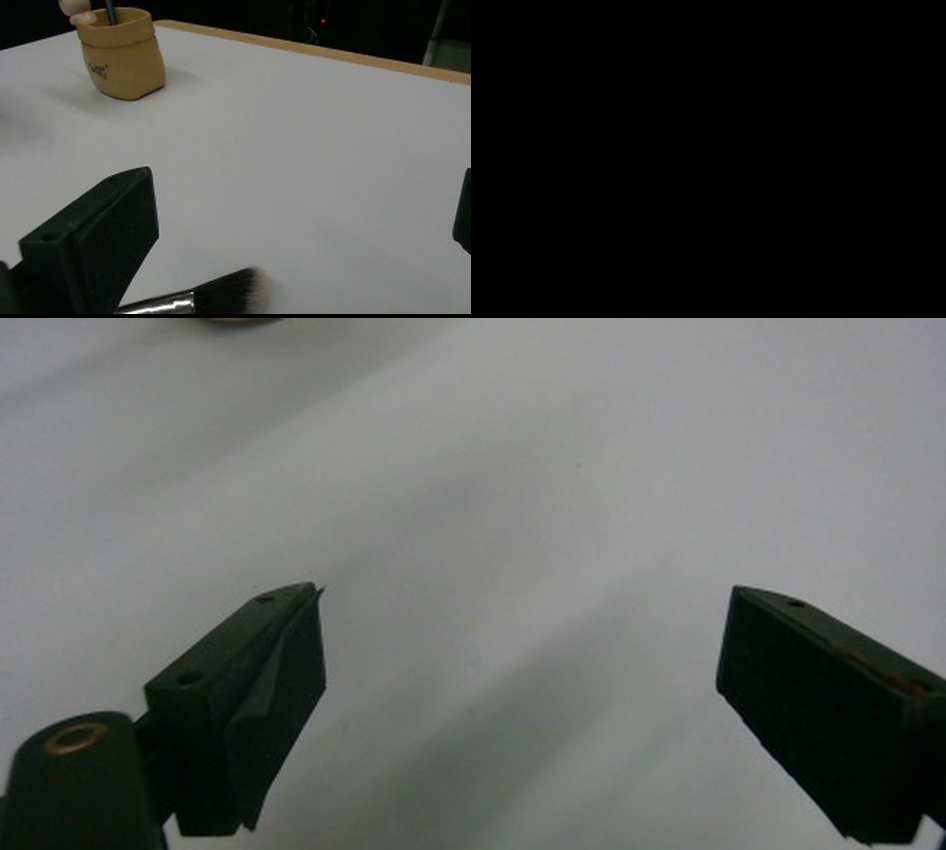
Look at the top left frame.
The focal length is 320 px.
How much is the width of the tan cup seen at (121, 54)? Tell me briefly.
7.5 centimetres, roughly.
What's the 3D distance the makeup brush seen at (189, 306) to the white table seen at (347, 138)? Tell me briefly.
Just about 18.6 centimetres.
